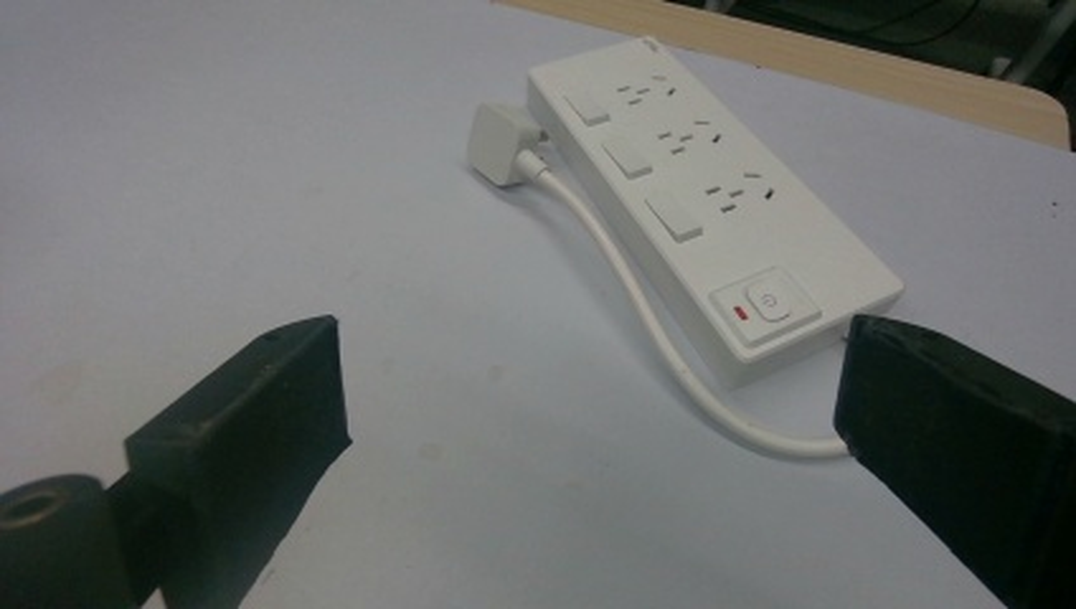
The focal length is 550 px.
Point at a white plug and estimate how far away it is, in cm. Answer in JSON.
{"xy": [506, 133], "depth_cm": 27.8}
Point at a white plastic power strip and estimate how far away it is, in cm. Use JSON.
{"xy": [765, 272], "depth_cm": 23.3}
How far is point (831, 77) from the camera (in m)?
0.389
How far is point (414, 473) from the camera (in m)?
0.213
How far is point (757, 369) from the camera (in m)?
0.221
